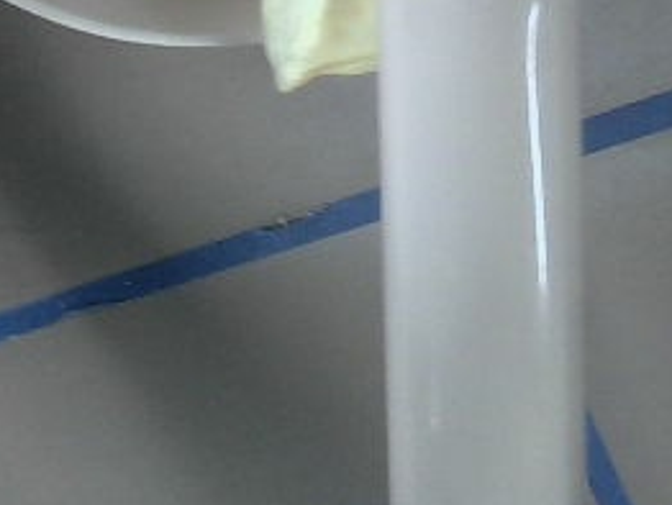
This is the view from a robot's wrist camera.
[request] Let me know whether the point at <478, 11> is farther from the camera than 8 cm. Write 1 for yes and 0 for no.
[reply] 1
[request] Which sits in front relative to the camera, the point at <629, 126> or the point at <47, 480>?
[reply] The point at <629, 126>, by the look of it.
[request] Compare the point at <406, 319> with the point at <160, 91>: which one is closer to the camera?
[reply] It's the point at <406, 319>.
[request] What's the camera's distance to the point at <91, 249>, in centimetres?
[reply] That's 37 cm.
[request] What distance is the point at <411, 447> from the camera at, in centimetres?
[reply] Somewhere near 14 cm.
